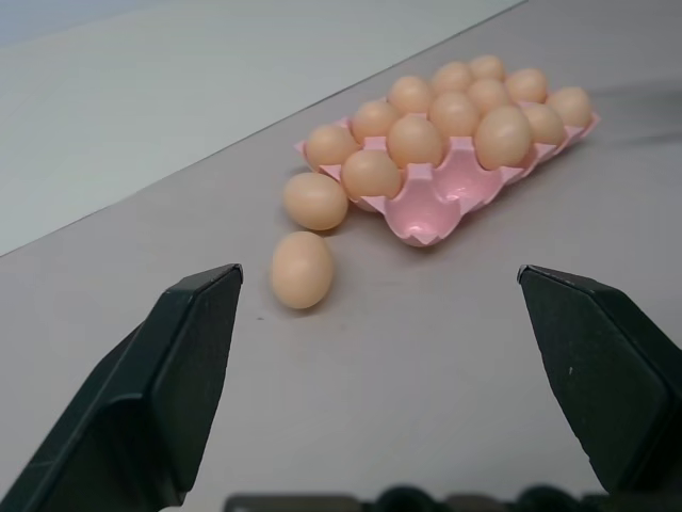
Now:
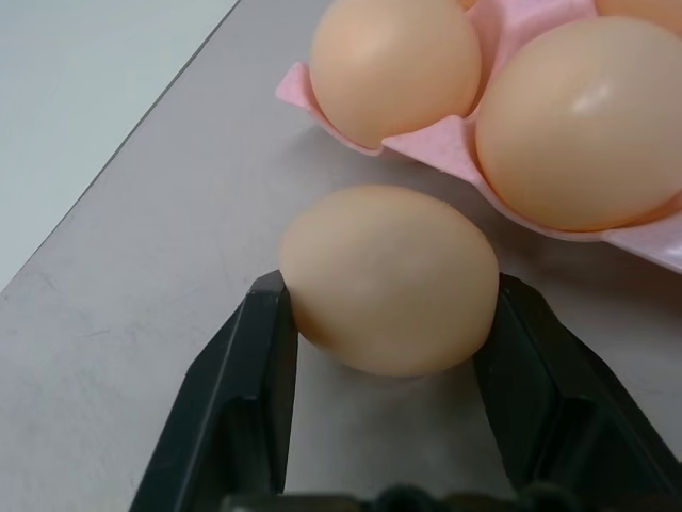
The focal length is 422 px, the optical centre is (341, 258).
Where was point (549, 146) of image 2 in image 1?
[352, 170]
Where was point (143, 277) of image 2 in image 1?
[223, 191]
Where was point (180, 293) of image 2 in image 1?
[236, 198]
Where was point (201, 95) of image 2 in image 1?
[264, 143]
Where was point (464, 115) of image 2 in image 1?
[344, 166]
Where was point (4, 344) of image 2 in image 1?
[160, 196]
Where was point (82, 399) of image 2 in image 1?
[189, 217]
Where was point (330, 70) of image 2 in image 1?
[312, 143]
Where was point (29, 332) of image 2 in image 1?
[171, 195]
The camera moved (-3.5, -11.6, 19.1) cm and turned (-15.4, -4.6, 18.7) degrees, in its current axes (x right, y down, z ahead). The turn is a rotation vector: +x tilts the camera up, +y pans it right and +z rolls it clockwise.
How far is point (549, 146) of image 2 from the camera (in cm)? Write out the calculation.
Match in image 1: (352, 170)
Lens distortion: small
With the camera's turn undone = (352, 170) rotated by (15.4, 4.6, -18.7) degrees = (337, 38)
Shift in x = 337 - 549 = -212 px
Pixels from centre = 337 - 341 = -4 px
Depth = (focal length · move right - pixels from centre · move ahead) / shift = (422 · (-3.5) - (-4) · 19.1) / (-212) = (-1477 - (-76.4)) / (-212) = -1400.6 / (-212) = 6.6 cm
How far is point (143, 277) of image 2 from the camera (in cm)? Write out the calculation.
Match in image 1: (223, 191)
Lens distortion: small
With the camera's turn undone = (223, 191) rotated by (15.4, 4.6, -18.7) degrees = (217, 111)
Shift in y = 111 - 277 = -166 px
Pixels from centre = 111 - 258 = -147 px
Depth = (focal length · move down - pixels from centre · move ahead) / shift = (422 · (-11.6) - (-147) · 19.1) / (-166) = (-4895.2 - (-2807.7)) / (-166) = -2087.5 / (-166) = 12.6 cm
